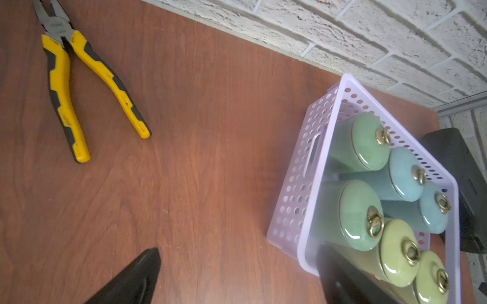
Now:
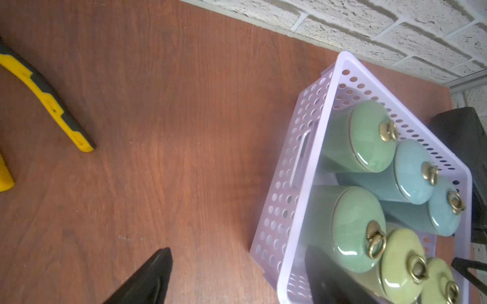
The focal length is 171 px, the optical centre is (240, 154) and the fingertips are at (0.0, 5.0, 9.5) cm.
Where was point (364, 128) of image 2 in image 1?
[364, 134]
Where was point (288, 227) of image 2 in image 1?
[303, 208]
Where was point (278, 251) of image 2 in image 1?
[295, 228]
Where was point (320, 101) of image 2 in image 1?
[327, 111]
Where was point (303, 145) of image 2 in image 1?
[314, 145]
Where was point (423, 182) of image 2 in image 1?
[414, 182]
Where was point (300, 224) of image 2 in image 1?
[313, 206]
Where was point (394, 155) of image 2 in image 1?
[389, 159]
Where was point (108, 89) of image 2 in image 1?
[162, 92]
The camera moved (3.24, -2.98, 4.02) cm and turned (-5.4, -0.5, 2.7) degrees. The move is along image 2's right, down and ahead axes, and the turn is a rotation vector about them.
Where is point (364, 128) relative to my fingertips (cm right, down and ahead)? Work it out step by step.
Match in image 1: (364, 134)
Lens distortion: small
Without the rotation = (364, 134) rotated by (5.4, 0.5, -2.7) degrees = (367, 111)
Parallax in y = 111 − 128 = -17 px
Pixels from centre = 111 − 154 = -43 px
Depth = (focal length × move down − pixels from centre × move ahead) ÷ parallax = (171 × (-2.98) − (-43) × 4.02) ÷ (-17) = (-509.58 − (-172.86)) ÷ (-17) = -336.72 ÷ (-17) = 19.8 cm
Right of the camera ≈ 14.5 cm
Down from the camera ≈ -2.9 cm
Offset = (right, down, depth) − fingertips = (14.5, -2.9, 19.8) − (0.0, 5.0, 9.5) = (14.5, -7.9, 10.3) cm
Is that point where the fingertips would close? no
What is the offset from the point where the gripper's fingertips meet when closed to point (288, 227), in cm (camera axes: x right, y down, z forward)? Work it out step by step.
Match in image 1: (303, 208)
Lens distortion: small
Without the rotation = (303, 208) rotated by (5.4, 0.5, -2.7) degrees = (305, 188)
Parallax in y = 188 − 227 = -39 px
Pixels from centre = 188 − 154 = 34 px
Depth = (focal length × move down − pixels from centre × move ahead) ÷ parallax = (171 × (-2.98) − 34 × 4.02) ÷ (-39) = (-509.58 − 136.68) ÷ (-39) = -646.26 ÷ (-39) = 16.6 cm
Right of the camera ≈ 4.7 cm
Down from the camera ≈ 6.6 cm
Offset = (right, down, depth) − fingertips = (4.7, 6.6, 16.6) − (0.0, 5.0, 9.5) = (4.7, 1.6, 7.1) cm
Is that point where the fingertips would close? no
